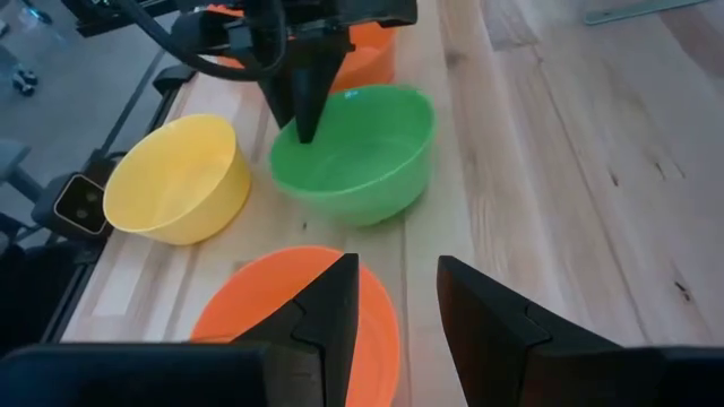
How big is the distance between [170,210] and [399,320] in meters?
0.232

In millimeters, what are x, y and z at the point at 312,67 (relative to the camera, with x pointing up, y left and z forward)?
(94, 33, 245)

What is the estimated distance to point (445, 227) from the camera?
0.251m

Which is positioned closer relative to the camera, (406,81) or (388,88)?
(388,88)

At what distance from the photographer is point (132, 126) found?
87.17 inches

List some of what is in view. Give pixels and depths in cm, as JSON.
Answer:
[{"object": "orange bowl", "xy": [272, 283], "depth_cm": 22.9}]

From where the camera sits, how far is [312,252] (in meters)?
0.214

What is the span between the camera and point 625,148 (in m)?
0.246

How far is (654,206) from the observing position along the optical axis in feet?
0.719

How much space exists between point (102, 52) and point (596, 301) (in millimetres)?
3855

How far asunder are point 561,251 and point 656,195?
0.227 feet

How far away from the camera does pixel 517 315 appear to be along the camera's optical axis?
68mm

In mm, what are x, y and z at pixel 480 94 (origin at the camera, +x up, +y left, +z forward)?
(97, -101, 312)

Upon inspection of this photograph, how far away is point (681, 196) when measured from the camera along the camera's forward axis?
8.58 inches

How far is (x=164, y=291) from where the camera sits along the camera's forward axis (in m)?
0.288

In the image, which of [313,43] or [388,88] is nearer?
[313,43]

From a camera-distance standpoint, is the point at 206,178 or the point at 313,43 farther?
the point at 206,178
